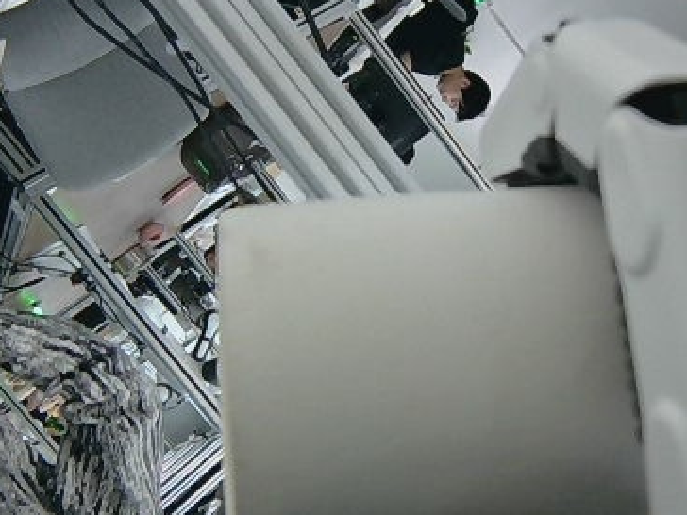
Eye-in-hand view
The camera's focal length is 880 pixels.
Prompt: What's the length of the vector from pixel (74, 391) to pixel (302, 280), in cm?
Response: 120.4 centimeters

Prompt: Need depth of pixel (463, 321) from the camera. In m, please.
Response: 0.099 meters

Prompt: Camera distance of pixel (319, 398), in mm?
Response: 99 millimeters

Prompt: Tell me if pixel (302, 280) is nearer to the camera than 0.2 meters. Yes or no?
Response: yes

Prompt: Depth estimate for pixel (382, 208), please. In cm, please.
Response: 11.1 centimeters

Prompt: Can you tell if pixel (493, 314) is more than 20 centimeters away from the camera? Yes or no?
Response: no

